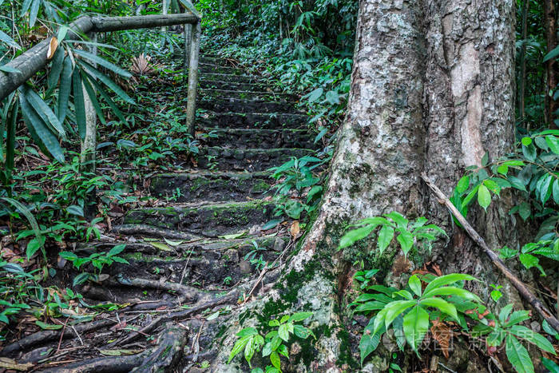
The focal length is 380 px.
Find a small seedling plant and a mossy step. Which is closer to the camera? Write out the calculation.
Small seedling plant: pixel (392, 229), depth ~ 136.8 cm
Mossy step: pixel (196, 258), depth ~ 230.8 cm
Compare the depths: 136.8 < 230.8
Answer: small seedling plant
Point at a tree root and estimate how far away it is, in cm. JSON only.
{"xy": [177, 315], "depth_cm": 198.3}
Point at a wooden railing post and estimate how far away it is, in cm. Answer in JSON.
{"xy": [89, 122], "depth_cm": 253.6}
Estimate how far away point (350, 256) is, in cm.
174.9
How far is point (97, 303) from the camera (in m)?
2.08
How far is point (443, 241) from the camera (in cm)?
175.1
